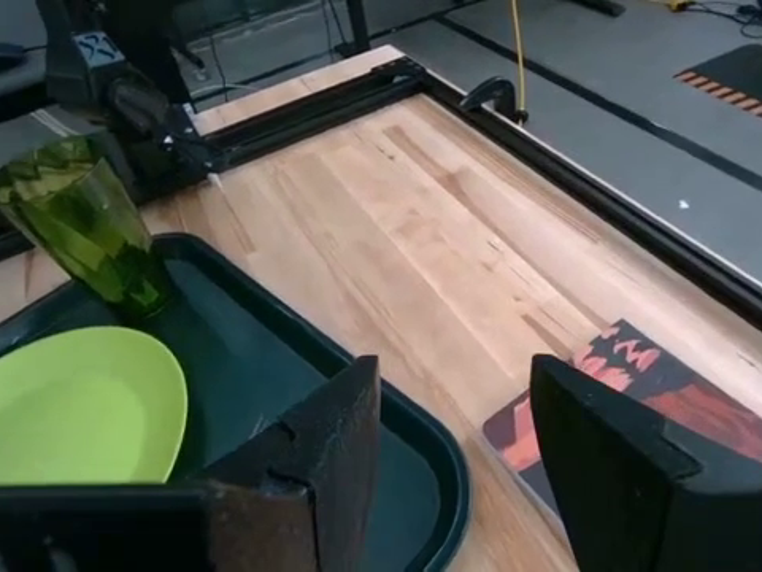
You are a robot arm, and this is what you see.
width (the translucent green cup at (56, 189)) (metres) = 0.076
